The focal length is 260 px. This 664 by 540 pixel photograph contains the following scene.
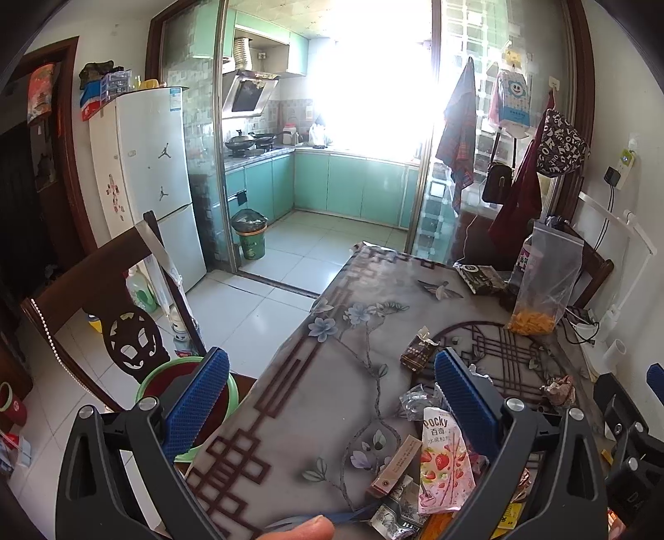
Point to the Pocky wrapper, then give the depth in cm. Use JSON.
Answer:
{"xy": [442, 457], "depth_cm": 24.1}

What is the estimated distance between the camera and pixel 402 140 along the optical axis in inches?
99.05

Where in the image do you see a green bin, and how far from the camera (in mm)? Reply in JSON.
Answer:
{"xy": [249, 237], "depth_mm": 1968}

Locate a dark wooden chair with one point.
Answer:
(104, 291)

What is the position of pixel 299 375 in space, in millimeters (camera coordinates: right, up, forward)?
(-57, -165, 416)

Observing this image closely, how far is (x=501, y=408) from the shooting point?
0.06m

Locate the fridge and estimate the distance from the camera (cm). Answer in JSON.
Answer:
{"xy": [154, 179], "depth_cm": 115.7}

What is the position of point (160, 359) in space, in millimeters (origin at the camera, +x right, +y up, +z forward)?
(-477, -219, 566)

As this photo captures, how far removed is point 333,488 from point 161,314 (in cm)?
172.9

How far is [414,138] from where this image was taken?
245.1 centimetres

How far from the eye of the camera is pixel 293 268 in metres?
2.01

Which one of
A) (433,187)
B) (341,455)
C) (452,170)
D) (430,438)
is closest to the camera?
(430,438)

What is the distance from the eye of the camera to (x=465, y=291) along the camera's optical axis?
0.63 metres

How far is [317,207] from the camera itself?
2.92 meters

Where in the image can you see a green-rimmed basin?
(166, 378)

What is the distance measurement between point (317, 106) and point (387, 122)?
0.93 meters

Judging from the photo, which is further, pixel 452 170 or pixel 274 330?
pixel 274 330

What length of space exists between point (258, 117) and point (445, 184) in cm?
252.8

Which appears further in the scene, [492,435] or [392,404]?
[392,404]

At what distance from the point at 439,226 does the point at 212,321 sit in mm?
1445

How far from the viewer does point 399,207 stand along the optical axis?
253.9 cm

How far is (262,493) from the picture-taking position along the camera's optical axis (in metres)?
0.24
